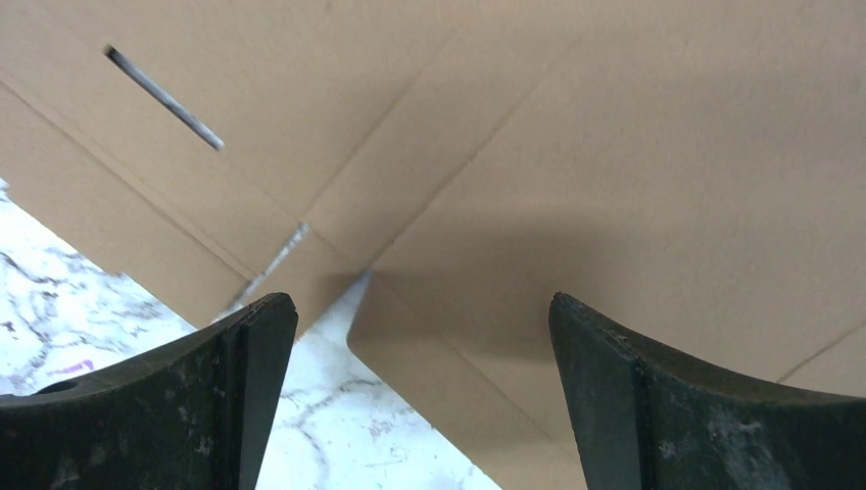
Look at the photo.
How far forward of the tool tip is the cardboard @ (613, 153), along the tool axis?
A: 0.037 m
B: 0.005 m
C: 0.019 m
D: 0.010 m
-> A
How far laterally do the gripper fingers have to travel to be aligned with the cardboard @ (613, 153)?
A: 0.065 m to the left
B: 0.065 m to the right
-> B
